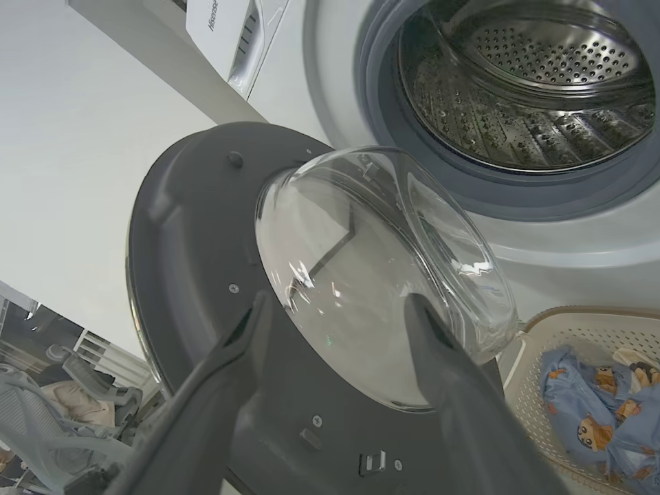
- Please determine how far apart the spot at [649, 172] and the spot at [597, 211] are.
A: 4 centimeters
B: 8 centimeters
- B
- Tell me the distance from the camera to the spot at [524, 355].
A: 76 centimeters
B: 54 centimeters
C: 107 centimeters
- B
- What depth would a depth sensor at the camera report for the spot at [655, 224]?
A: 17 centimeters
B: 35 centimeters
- B
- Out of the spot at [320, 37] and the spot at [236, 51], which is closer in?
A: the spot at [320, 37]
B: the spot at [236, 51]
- A
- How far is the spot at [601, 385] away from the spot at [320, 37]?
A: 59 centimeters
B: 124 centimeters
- A
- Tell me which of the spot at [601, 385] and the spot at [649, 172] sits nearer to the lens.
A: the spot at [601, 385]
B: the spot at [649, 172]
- B
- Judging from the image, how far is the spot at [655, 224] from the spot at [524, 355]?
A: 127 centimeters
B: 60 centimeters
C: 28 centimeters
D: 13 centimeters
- C
